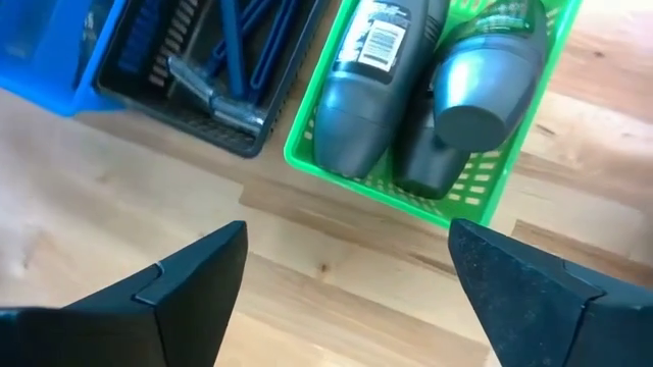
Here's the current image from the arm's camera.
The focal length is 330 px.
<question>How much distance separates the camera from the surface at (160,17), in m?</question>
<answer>0.219 metres.</answer>
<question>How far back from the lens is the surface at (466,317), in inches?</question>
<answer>9.0 inches.</answer>
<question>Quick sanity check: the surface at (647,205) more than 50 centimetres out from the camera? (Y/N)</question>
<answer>N.</answer>
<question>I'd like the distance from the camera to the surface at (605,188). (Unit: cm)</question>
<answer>21.8 centimetres.</answer>
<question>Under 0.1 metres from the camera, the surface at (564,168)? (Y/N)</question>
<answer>N.</answer>
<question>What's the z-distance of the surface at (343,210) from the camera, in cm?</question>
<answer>23.7 centimetres.</answer>
